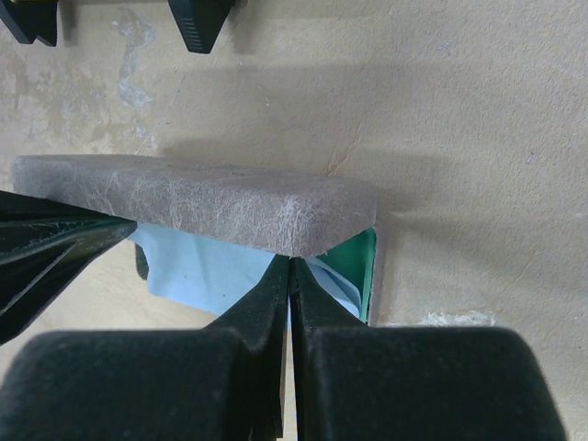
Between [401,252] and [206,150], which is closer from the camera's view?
[401,252]

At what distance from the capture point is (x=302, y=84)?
0.17 meters

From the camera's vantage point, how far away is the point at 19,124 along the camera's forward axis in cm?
30.3

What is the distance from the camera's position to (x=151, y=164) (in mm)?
157

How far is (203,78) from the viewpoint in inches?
7.93

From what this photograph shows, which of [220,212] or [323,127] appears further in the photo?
[323,127]

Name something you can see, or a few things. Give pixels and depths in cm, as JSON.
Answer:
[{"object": "grey case", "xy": [193, 203], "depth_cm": 11.4}, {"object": "light-blue cloth", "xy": [197, 271], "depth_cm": 21.3}]

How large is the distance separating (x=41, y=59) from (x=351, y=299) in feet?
0.94

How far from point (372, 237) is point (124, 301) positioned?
0.739 feet

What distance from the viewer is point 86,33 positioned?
0.24 metres

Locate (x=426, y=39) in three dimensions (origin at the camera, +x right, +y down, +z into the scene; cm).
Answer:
(5.1, -7.5, 14.4)

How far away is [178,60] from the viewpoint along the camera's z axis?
0.21 meters

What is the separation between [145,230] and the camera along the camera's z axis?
0.20 m

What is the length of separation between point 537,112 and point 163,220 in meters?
0.14

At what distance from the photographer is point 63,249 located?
163 millimetres

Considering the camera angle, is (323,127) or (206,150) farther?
(206,150)

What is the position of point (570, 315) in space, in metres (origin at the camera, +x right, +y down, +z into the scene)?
(0.109, 0.036, 0.143)

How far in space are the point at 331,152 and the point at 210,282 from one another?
0.10m
